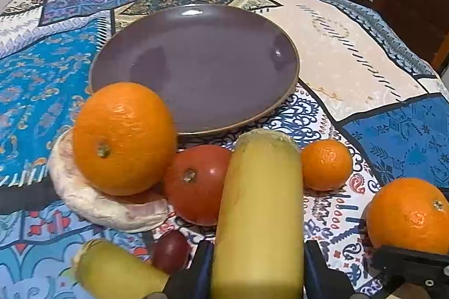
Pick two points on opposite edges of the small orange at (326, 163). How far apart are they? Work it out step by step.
Physical size ≈ 3.3 cm
Endpoints: (325, 139), (329, 190)
Apparent size = √((329 − 325)² + (190 − 139)²) = 51 px
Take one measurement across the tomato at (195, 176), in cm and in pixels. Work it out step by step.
Physical size ≈ 4.2 cm
Endpoints: (186, 219), (202, 145)
Apparent size = √((202 − 186)² + (219 − 145)²) = 76 px
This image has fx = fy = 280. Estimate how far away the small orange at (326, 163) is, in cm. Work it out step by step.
Distance = focal length × physical size / apparent size = 280 × 3.3 / 51 = 18.1 cm
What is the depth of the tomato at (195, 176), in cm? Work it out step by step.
Distance = focal length × physical size / apparent size = 280 × 4.2 / 76 = 15.5 cm
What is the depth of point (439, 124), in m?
0.261
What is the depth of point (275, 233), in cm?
9.8
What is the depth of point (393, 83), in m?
0.281
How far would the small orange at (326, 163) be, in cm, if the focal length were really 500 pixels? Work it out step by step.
Distance = focal length × physical size / apparent size = 500 × 3.3 / 51 = 32.4 cm
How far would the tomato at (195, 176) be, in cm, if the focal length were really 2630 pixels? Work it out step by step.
Distance = focal length × physical size / apparent size = 2630 × 4.2 / 76 = 145.3 cm
